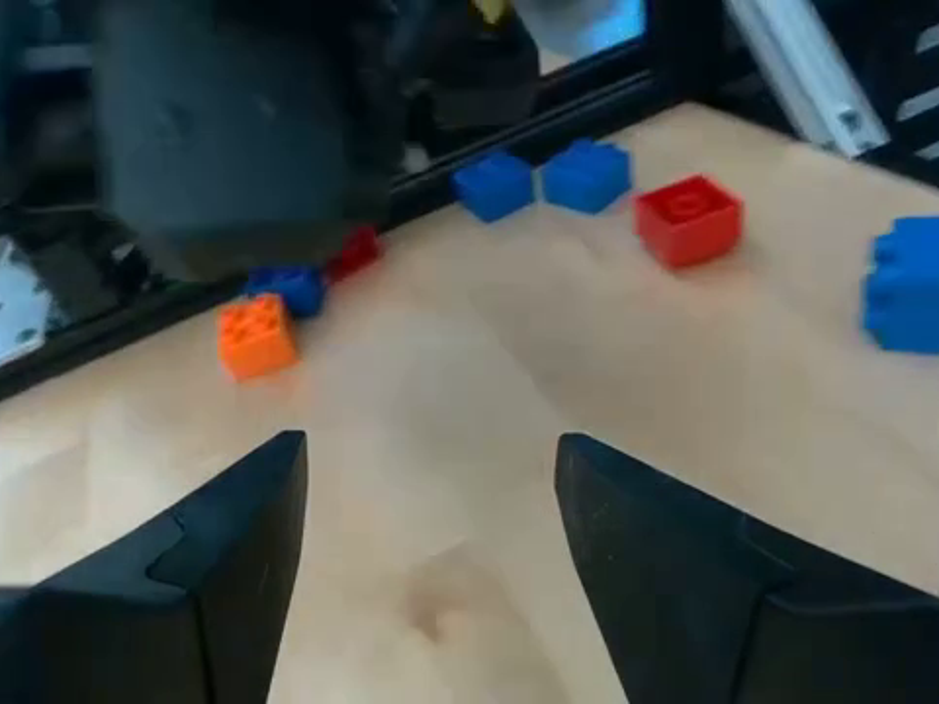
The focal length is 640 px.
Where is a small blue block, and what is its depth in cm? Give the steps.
Pixel: (493, 182)
Edges: (463, 202), (531, 168)
Size in the image = √((531 - 463)² + (202 - 168)²) = 76 px
Actual size ≈ 3.9 cm
Depth = focal length × actual size / size in the image = 640 × 3.9 / 76 = 32.8 cm
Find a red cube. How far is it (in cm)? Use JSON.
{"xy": [689, 216], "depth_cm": 25.6}
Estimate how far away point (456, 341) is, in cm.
27.3
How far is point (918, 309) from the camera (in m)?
0.193
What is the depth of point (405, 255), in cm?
33.6
